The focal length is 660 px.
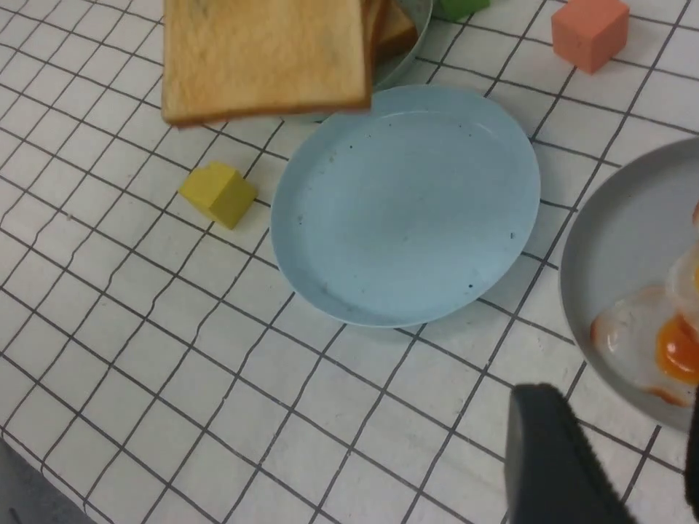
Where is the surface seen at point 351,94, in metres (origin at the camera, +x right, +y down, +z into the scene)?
(0.001, -0.083, 0.329)

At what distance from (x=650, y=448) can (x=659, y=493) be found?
23mm

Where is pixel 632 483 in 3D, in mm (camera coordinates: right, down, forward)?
(148, 116, 342)

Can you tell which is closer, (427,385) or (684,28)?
(427,385)

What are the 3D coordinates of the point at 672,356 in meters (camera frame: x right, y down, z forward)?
(0.174, 0.051, 0.354)

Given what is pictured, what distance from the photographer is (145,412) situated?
462mm

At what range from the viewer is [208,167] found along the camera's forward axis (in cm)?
50.0

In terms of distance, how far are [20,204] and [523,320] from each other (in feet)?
1.508

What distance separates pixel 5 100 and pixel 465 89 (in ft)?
1.561

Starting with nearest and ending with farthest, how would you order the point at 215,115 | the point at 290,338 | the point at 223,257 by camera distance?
the point at 215,115, the point at 290,338, the point at 223,257

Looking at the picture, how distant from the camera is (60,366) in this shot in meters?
0.506

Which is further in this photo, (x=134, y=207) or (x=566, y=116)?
(x=134, y=207)

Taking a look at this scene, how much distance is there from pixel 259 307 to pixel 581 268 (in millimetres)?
218

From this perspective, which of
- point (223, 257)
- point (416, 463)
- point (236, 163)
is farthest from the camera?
point (236, 163)

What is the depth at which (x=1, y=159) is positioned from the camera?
2.109 ft

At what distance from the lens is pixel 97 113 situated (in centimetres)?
62.6

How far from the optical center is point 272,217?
475 mm

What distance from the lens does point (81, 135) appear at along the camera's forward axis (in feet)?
2.033

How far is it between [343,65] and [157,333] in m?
0.258

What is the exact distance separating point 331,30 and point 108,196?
0.313 meters

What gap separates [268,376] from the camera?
0.441 metres

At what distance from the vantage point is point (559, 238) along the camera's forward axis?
41.5cm

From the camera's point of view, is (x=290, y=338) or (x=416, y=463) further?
(x=290, y=338)
